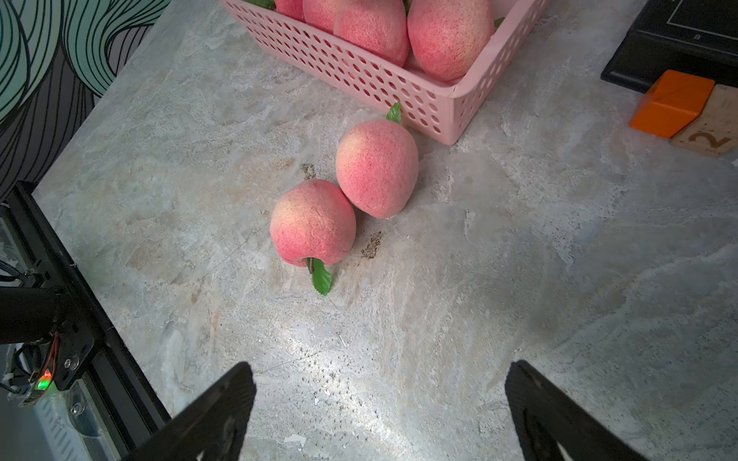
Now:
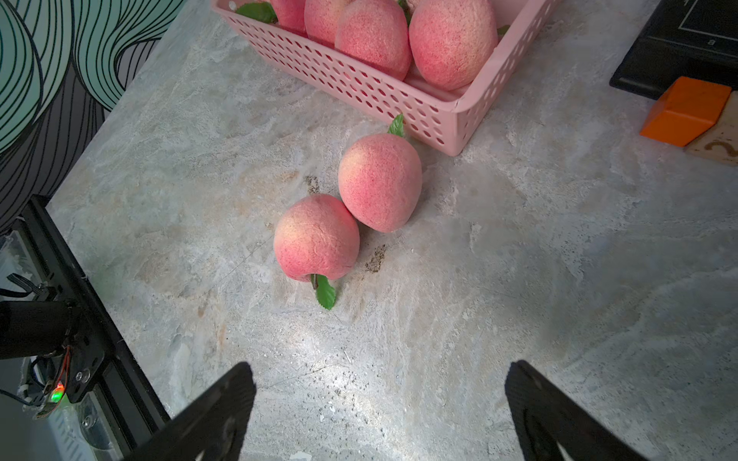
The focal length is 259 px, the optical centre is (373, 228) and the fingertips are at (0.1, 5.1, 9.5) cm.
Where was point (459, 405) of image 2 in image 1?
[451, 386]
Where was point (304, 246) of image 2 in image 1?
[301, 229]
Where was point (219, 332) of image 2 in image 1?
[213, 318]
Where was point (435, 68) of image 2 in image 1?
[432, 57]
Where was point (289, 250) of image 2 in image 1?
[286, 233]
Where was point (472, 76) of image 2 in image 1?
[469, 65]
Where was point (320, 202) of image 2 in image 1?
[318, 186]
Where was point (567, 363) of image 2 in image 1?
[556, 344]
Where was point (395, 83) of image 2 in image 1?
[394, 69]
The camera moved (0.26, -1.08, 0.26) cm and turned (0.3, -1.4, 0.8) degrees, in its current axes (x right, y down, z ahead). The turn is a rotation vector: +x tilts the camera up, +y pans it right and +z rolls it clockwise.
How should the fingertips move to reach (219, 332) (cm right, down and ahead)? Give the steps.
In image 1: (213, 318)
Lens distortion: small, but non-square pixels can throw off triangulation
Estimated depth ≈ 28.7 cm
Right of the camera ≈ -17.2 cm
Down from the camera ≈ 10.8 cm
Offset = (right, down, depth) − fingertips = (-17.2, 10.8, 28.7) − (0.1, 5.1, 9.5) = (-17.3, 5.7, 19.2) cm
Between the fingers? no
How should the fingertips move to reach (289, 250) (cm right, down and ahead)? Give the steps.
In image 1: (286, 233)
Lens distortion: small, but non-square pixels can throw off triangulation
Estimated depth ≈ 20.6 cm
Right of the camera ≈ -6.7 cm
Down from the camera ≈ 1.6 cm
Offset = (right, down, depth) − fingertips = (-6.7, 1.6, 20.6) − (0.1, 5.1, 9.5) = (-6.8, -3.5, 11.1) cm
Between the fingers? no
